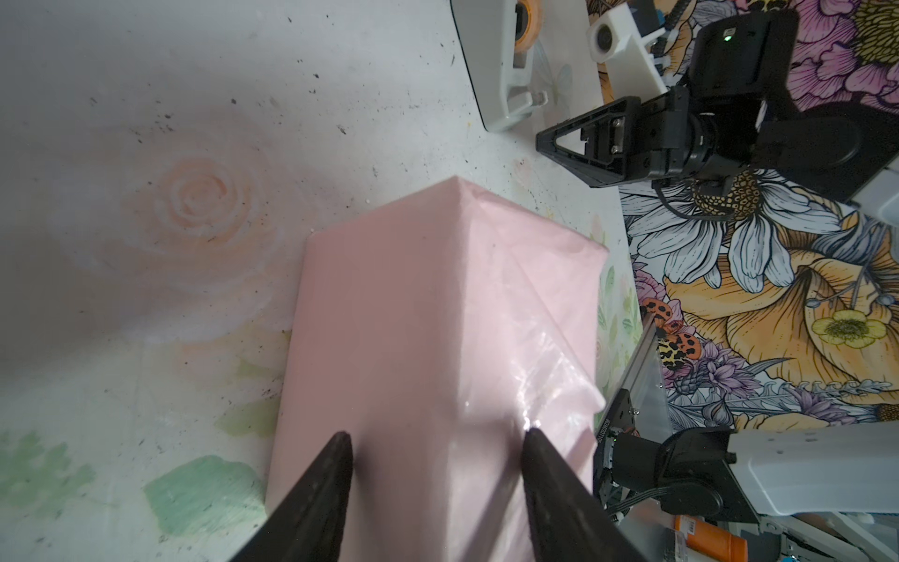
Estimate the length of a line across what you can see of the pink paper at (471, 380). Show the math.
Actual size ≈ 14.6 cm
Edge pixels: (289, 351), (604, 402)
Size in the image = √((604 − 289)² + (402 − 351)²) = 319 px
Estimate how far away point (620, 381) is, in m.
0.51
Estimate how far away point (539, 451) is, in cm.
8.2
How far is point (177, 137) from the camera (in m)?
0.14
